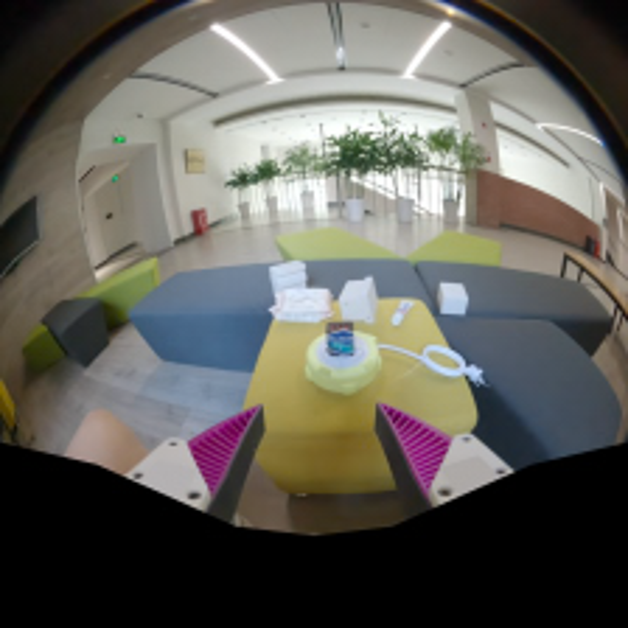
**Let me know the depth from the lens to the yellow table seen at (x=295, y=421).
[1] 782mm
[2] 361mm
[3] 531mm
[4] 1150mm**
2

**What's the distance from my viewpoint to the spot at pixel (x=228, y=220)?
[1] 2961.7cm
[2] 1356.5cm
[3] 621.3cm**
3

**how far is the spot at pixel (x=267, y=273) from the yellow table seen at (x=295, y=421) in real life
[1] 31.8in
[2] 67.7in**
1

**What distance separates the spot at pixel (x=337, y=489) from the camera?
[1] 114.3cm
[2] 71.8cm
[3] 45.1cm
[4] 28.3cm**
3

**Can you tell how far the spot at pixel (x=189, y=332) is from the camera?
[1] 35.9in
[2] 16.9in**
1

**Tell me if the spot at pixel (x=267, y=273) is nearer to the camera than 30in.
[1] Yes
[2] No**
2

